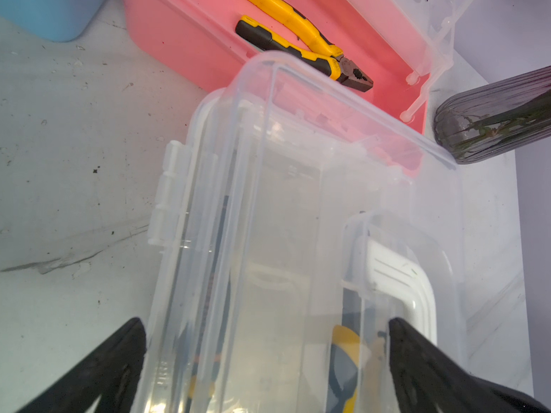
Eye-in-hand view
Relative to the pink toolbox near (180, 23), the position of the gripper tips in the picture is lower.
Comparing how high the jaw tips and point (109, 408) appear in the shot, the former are higher.
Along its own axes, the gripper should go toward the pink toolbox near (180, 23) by 5.4 cm left and 11.1 cm up.
